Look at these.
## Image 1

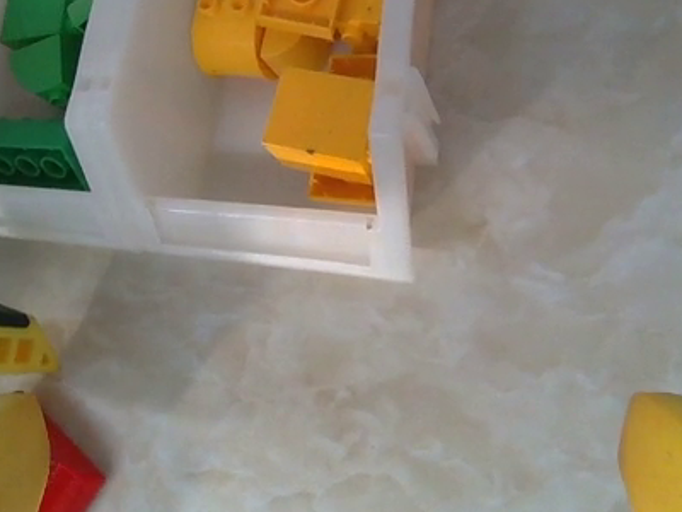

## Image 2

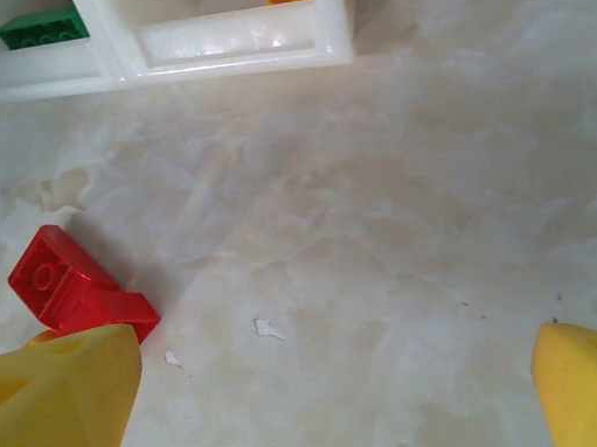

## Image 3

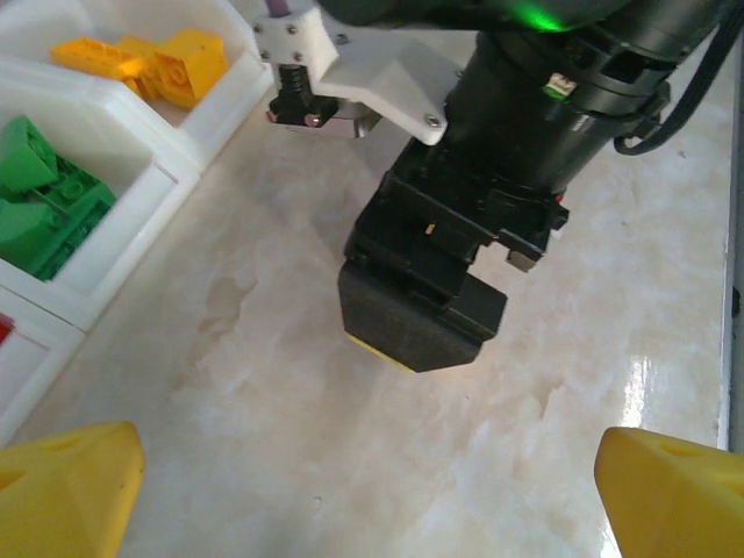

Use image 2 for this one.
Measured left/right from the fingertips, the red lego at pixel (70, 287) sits one hundred thirty-one millimetres left.
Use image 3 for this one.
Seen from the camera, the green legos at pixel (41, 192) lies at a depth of three hundred nine millimetres.
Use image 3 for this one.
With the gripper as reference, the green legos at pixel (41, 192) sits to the left.
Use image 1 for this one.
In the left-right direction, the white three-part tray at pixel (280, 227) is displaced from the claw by nineteen millimetres left.
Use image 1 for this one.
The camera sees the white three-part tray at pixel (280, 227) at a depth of two hundred fifty-four millimetres.
